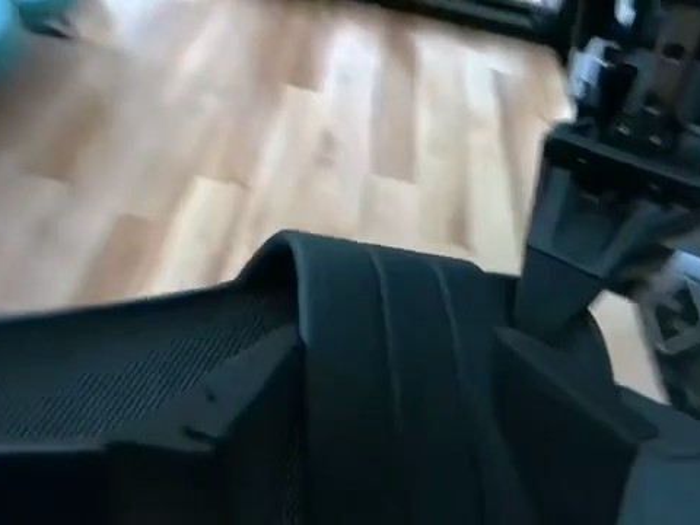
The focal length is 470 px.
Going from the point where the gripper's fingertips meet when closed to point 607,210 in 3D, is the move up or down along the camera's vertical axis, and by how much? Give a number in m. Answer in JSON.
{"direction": "up", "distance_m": 0.039}

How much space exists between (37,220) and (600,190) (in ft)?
1.134

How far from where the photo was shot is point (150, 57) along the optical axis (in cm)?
45.8

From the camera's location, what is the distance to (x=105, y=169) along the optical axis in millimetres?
366

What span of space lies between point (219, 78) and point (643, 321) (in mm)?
430

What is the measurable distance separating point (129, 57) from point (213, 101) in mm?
98

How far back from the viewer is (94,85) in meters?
0.421

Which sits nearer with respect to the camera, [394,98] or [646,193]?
[646,193]

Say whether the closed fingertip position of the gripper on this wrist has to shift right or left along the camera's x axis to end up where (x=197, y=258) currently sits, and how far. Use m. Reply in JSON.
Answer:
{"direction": "left", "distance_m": 0.119}

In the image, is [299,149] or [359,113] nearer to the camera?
[299,149]

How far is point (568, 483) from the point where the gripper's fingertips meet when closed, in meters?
0.045

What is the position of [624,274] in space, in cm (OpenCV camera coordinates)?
(10.1, 0.5, 17.1)

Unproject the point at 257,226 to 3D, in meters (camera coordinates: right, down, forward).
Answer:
(-0.070, -0.027, 0.360)

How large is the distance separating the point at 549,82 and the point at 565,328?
492 millimetres

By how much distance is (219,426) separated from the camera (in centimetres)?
6.2

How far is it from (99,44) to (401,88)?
0.299 meters

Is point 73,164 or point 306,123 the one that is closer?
point 73,164

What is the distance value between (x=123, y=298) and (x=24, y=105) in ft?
0.695

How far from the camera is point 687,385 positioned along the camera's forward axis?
31.8 cm

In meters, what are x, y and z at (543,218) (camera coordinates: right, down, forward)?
(0.073, -0.017, 0.176)

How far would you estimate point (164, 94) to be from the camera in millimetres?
430

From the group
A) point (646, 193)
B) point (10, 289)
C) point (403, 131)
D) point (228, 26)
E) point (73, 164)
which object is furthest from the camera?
point (228, 26)

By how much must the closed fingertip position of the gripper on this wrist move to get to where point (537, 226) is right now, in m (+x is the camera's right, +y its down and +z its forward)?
(0.058, -0.033, 0.067)

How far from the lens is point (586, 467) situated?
6.8cm

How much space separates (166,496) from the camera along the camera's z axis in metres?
0.047

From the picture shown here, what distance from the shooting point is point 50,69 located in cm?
42.2

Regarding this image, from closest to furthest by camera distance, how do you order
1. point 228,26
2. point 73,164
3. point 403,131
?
point 73,164
point 403,131
point 228,26
